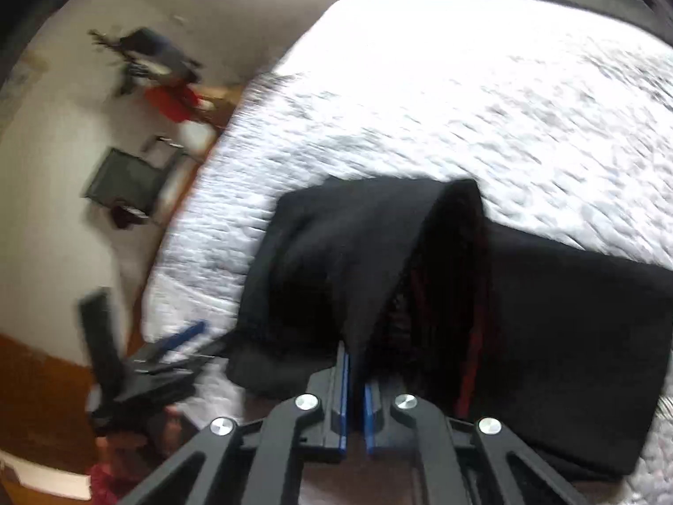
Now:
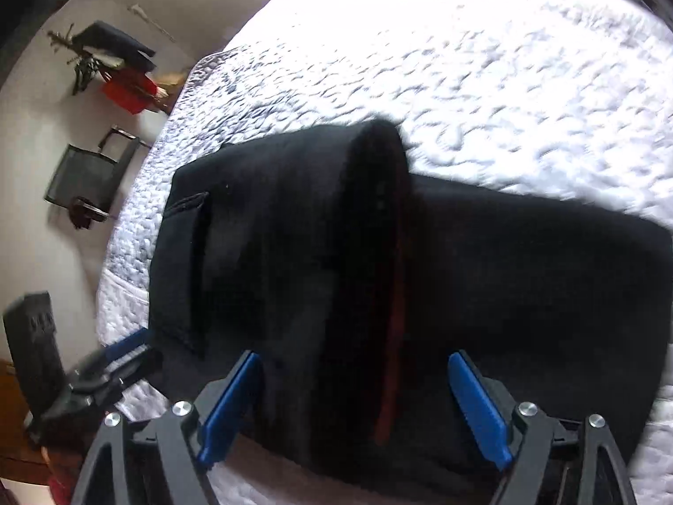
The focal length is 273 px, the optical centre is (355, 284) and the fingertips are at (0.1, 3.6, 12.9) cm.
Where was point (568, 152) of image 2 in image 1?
[604, 207]
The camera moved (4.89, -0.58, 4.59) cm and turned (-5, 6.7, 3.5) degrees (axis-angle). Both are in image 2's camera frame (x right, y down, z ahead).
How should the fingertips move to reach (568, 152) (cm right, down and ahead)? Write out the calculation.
Match in image 1: (604, 207)
Lens distortion: too large to triangulate
Depth: about 11.9 cm
Right of the camera: about 13.7 cm
Down from the camera: about -8.5 cm
Offset = (right, down, depth) - fingertips = (13.7, -8.5, 11.9) - (0.1, 3.6, 12.9) = (13.6, -12.1, -1.0) cm
Would the fingertips close on that exact spot? no
